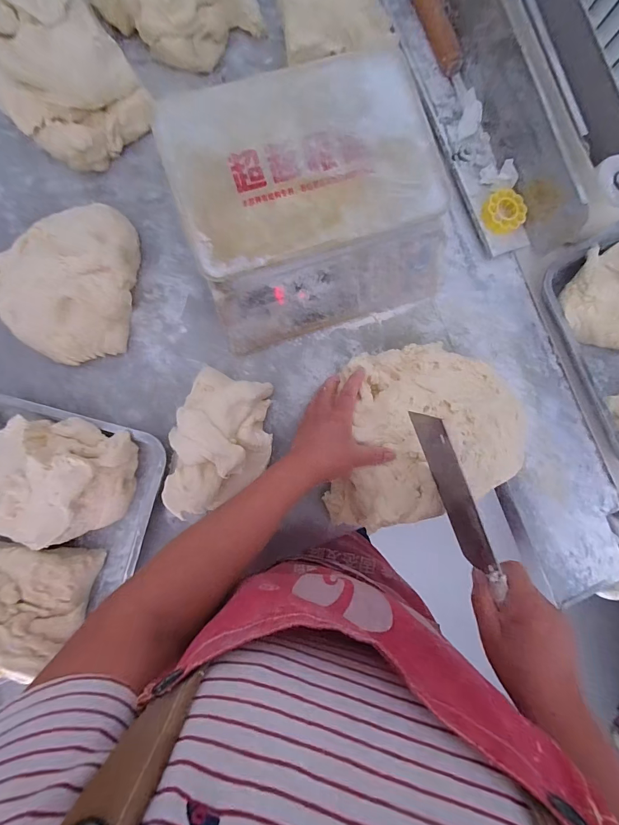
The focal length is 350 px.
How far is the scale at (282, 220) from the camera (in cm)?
48.9
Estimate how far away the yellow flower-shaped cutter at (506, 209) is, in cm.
53.9
